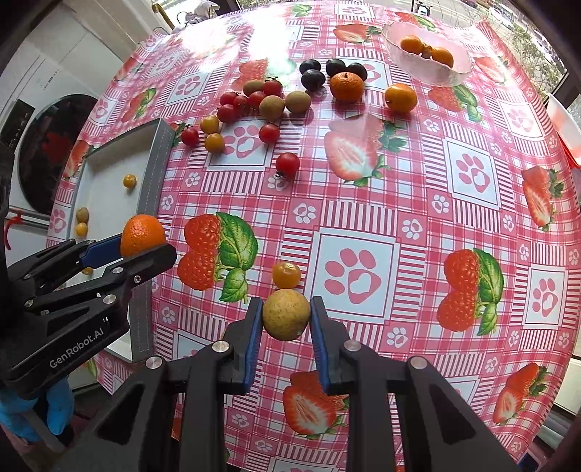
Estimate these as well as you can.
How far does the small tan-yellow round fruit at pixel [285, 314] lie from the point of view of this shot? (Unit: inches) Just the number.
4.1
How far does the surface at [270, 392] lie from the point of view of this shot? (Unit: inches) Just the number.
7.1
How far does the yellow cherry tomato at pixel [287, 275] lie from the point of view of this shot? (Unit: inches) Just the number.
6.8
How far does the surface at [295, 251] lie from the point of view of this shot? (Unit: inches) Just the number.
7.7
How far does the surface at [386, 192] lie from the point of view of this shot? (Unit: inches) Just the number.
7.2
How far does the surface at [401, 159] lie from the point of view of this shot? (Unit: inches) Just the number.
7.3
